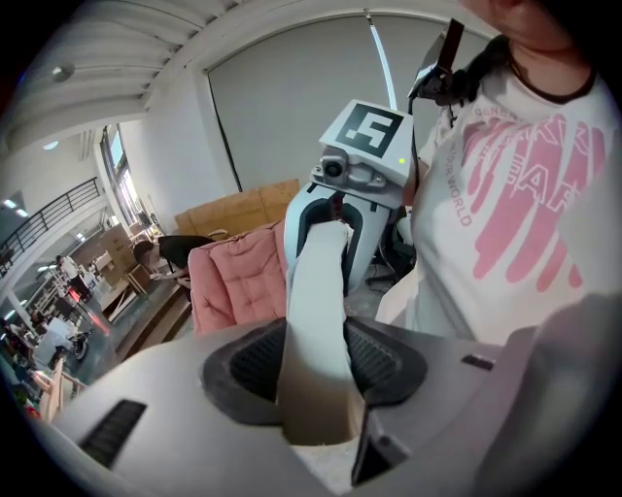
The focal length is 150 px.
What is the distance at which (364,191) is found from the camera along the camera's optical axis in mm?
136

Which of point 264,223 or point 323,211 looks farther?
point 264,223

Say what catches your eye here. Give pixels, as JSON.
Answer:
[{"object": "book", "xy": [316, 312]}]

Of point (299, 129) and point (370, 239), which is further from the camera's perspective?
point (299, 129)

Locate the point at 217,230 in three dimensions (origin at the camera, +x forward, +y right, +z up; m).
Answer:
(1.566, -1.106, 0.186)

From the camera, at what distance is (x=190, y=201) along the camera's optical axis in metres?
1.559

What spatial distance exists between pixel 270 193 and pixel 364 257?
132.7 centimetres

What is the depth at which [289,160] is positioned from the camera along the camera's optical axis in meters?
1.248

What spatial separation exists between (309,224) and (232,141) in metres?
1.713

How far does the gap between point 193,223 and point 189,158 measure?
832mm

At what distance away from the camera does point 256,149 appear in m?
1.237

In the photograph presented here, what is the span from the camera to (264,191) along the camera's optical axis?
4.213ft

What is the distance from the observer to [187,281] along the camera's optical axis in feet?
3.485

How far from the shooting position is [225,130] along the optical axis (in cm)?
116.1

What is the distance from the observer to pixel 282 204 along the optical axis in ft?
4.313

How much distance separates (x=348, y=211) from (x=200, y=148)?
1890mm

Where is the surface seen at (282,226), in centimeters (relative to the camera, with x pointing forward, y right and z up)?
(77.5, -15.0, 10.5)

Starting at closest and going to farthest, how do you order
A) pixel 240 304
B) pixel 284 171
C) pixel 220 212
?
pixel 240 304 → pixel 284 171 → pixel 220 212
